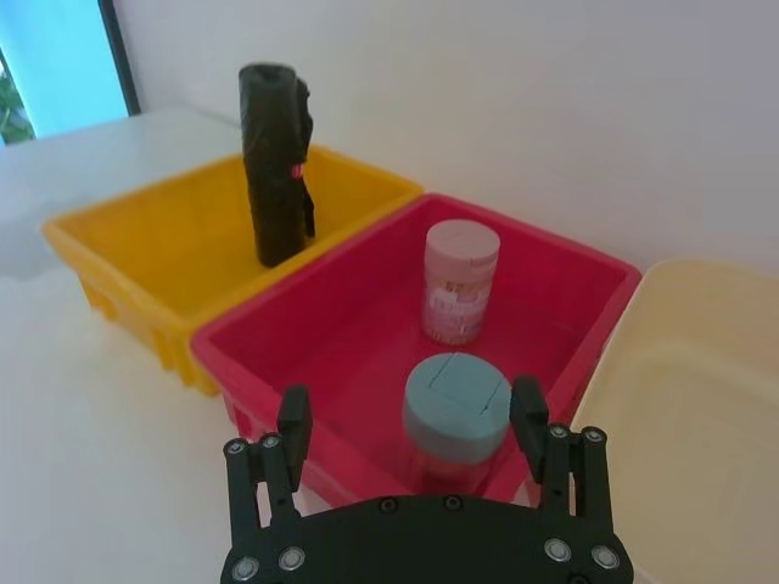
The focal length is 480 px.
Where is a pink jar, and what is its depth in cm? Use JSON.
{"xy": [460, 252], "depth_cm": 30.8}
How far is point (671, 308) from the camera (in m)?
0.351
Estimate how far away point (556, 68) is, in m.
0.393
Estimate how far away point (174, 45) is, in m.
0.683
